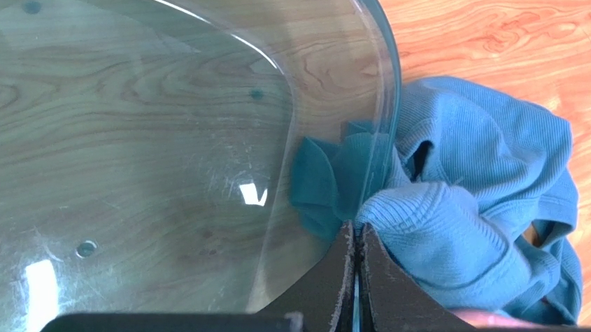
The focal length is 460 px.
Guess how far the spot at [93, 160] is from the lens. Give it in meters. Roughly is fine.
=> The camera is 0.27 meters from the spot at [93, 160].
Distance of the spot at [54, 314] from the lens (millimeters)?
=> The depth is 256 millimeters.
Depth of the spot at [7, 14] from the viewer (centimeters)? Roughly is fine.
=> The depth is 26 centimeters.
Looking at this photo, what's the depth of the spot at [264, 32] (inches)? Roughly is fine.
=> I'd estimate 12 inches.
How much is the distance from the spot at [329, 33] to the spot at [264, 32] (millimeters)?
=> Roughly 48 millimeters.
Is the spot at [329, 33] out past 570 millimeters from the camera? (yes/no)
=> No
